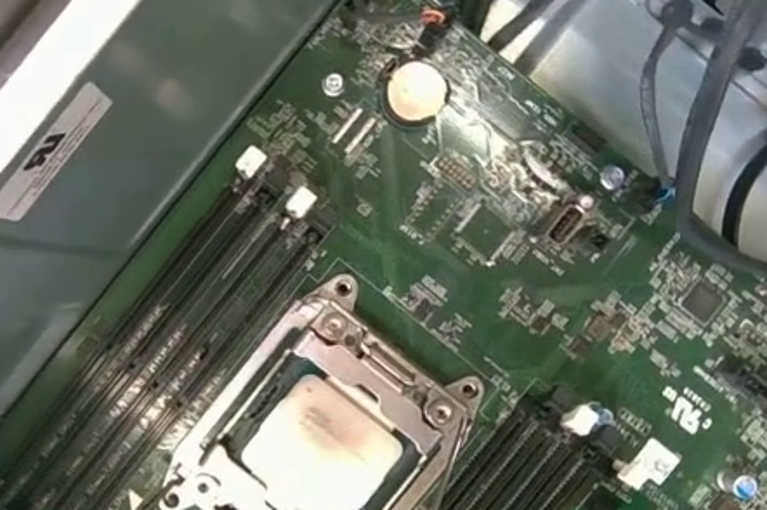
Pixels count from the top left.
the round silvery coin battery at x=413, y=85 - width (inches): 0.9
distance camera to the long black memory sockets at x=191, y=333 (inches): 9.2
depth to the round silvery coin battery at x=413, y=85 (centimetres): 23.0
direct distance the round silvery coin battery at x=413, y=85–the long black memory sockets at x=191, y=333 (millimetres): 112
